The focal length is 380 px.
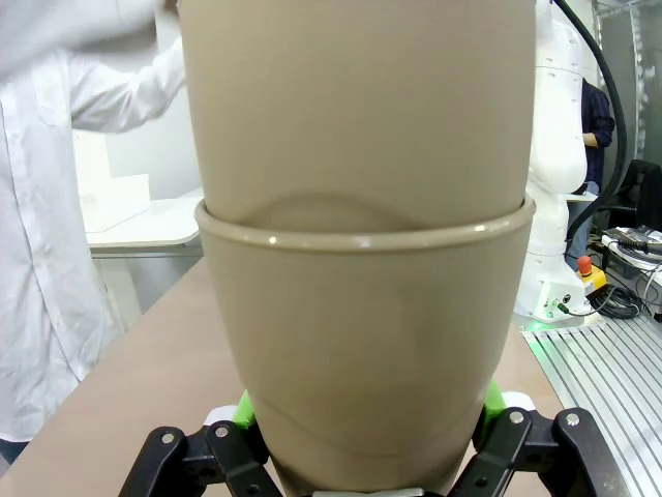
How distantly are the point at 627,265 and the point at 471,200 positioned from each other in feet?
3.971

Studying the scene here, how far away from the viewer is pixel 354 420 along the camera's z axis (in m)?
0.076

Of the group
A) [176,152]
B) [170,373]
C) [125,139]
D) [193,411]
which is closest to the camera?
[193,411]

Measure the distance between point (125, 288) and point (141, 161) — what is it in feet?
2.494

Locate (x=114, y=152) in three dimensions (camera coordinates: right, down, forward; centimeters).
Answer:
(-117.2, -55.0, 174.5)

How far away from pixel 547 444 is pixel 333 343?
67mm

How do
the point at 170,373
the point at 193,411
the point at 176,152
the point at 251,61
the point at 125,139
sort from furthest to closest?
the point at 176,152 > the point at 125,139 > the point at 170,373 > the point at 193,411 > the point at 251,61

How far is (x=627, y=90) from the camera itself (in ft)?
8.548

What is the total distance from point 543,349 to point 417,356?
74.5 centimetres

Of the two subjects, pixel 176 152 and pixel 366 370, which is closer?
pixel 366 370

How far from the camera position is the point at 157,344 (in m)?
0.505

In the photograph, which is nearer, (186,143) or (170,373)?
(170,373)

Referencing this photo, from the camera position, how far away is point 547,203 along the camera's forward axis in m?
0.683

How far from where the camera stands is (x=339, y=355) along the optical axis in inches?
2.68

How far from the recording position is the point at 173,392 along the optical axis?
0.406m

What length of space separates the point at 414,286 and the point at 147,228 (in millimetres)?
1276

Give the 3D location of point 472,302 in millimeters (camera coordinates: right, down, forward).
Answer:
(26, 9, 66)

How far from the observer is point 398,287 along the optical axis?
6.1cm

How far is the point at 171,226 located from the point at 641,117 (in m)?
4.018

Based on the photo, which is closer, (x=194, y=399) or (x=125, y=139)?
(x=194, y=399)

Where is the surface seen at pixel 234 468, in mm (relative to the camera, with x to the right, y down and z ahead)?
(-24, 54, 81)

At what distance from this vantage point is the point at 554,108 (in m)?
0.595

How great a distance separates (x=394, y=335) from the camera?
0.065 metres
